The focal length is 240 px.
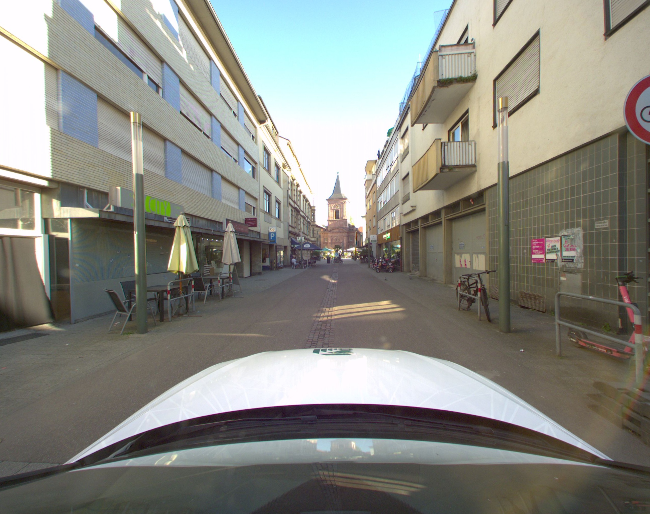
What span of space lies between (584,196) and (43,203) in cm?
1174

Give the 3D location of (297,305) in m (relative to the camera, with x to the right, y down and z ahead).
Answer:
(-0.97, 1.52, 7.45)

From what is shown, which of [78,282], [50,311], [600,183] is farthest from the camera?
[78,282]

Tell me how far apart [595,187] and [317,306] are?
6.87 m

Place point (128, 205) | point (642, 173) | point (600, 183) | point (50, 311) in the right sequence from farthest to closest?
point (128, 205) > point (50, 311) > point (600, 183) > point (642, 173)

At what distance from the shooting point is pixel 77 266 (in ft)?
18.8

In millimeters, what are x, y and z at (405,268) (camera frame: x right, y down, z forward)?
(5926, 982, 19010)

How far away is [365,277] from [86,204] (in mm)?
13859

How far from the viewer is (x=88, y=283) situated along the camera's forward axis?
5.99 m

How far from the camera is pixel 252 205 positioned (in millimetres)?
18262

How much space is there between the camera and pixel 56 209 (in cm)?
561

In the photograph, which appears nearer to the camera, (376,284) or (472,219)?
(472,219)

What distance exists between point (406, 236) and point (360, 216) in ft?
201

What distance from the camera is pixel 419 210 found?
14.9 meters

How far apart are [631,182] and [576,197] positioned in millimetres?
832

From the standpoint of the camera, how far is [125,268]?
713cm

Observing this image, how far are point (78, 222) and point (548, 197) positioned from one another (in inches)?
443

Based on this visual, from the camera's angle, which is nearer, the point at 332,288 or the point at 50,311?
the point at 50,311

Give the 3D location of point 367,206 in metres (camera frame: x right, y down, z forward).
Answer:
(6.57, -8.45, 42.27)

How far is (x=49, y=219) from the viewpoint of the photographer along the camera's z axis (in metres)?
5.65

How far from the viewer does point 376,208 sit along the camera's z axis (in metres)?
32.7

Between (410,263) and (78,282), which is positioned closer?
(78,282)

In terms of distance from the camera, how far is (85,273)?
5949mm
